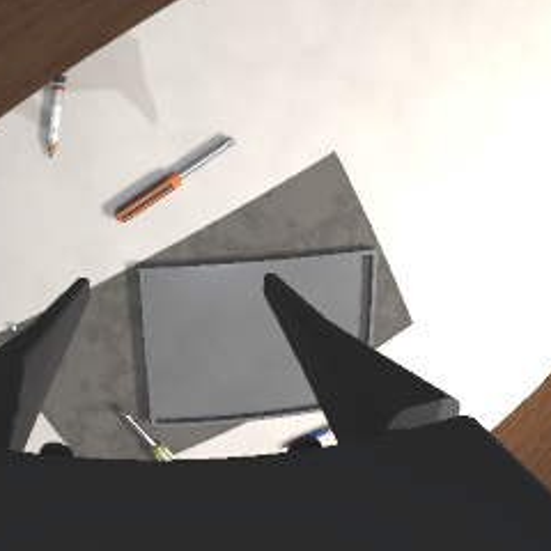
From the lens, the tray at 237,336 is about 48.8 cm away.
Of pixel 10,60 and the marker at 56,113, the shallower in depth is the marker at 56,113.
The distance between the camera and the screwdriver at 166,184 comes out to 41.4 cm.
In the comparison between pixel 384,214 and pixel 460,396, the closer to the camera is pixel 384,214.
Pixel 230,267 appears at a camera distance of 45.4 cm.
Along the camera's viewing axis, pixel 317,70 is 43.4 cm out.
